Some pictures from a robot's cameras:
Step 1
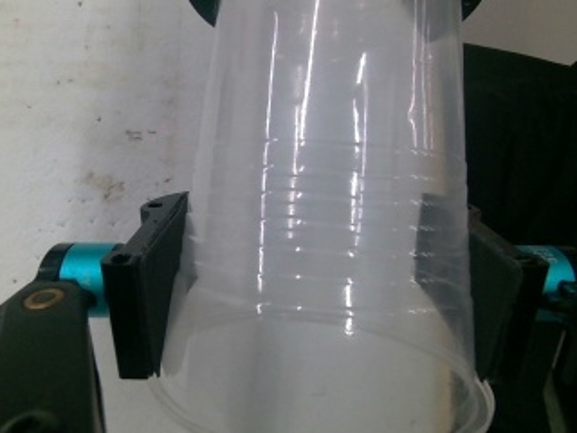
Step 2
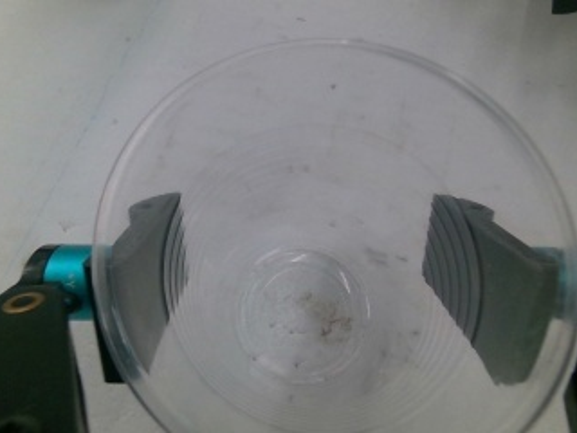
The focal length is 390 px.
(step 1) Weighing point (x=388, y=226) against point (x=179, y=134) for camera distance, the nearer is point (x=388, y=226).
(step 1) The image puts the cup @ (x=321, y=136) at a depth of 3.4 inches.
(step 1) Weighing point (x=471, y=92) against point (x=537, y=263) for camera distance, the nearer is point (x=537, y=263).
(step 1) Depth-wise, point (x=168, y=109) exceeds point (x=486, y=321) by 5.1 inches.
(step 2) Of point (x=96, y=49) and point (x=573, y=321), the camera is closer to point (x=573, y=321).
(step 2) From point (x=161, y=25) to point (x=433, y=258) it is 6.8 inches.
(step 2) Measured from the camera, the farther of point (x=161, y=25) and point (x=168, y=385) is point (x=161, y=25).
